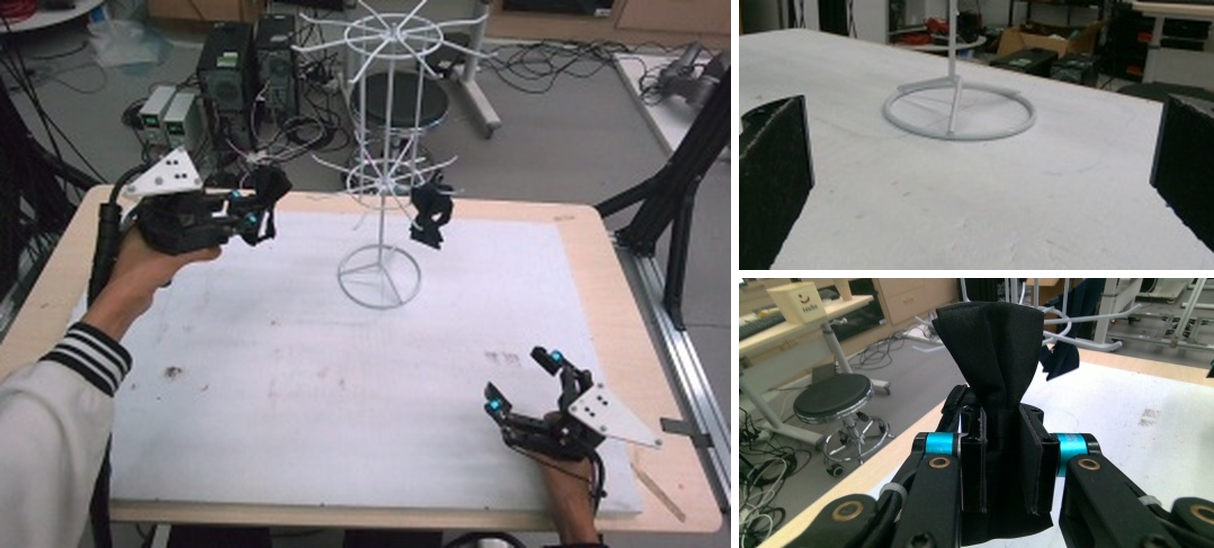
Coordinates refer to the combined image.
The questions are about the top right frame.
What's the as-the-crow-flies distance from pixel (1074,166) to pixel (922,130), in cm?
Straight-line distance, pixel (1074,166) to pixel (922,130): 11.8 centimetres.
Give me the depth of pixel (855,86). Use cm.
From the viewpoint of this photo, pixel (855,86) is 42.7 centimetres away.
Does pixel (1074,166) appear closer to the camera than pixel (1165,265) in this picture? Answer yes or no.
no
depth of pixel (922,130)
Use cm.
Pixel (922,130) appears at a camera distance of 32.7 centimetres.
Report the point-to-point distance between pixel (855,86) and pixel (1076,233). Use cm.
The 3D distance between pixel (855,86) and pixel (1076,233) comes to 28.9 centimetres.
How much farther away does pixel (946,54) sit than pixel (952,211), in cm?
Pixel (946,54) is more remote from the camera than pixel (952,211) by 262.9 centimetres.
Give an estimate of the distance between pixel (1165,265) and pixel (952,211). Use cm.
Pixel (1165,265) and pixel (952,211) are 10.6 centimetres apart.
